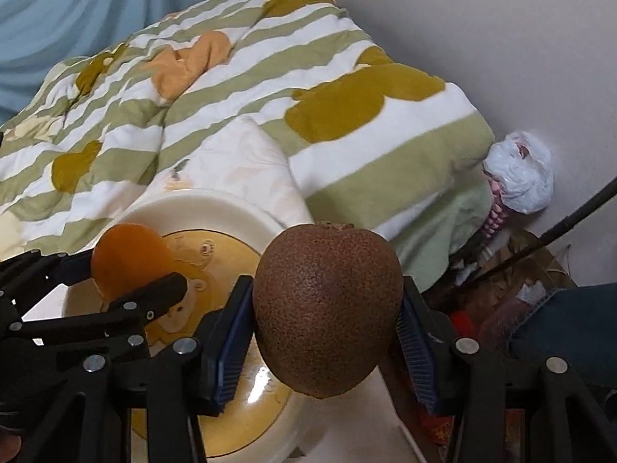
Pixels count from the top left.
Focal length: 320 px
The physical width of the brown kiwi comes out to 0.049 m.
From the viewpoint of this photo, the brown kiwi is 0.094 m away.
